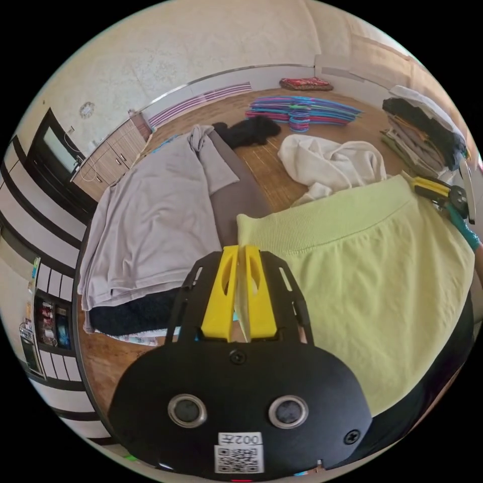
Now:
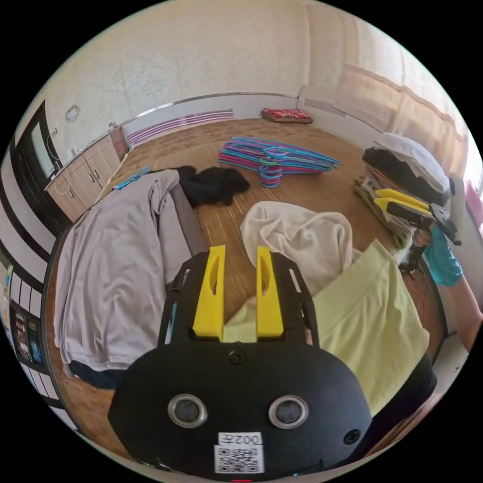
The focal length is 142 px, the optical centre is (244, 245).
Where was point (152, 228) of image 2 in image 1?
[194, 159]
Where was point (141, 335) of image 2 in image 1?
[181, 238]
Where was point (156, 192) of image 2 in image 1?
[195, 133]
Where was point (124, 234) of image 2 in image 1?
[163, 175]
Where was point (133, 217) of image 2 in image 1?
[170, 163]
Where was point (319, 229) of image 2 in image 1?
[352, 157]
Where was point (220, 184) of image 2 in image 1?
[254, 127]
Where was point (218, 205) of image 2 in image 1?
[253, 145]
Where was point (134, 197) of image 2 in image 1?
[170, 151]
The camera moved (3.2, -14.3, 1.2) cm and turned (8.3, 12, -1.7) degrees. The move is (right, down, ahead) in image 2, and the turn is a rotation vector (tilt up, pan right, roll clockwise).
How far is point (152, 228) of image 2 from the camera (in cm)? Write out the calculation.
Same point in image 1: (194, 159)
Lens distortion: too large to triangulate
Depth by eye ≈ 30.4 cm
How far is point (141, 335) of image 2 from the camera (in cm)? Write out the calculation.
Same point in image 1: (181, 238)
Lens distortion: too large to triangulate
Depth by eye ≈ 18.4 cm
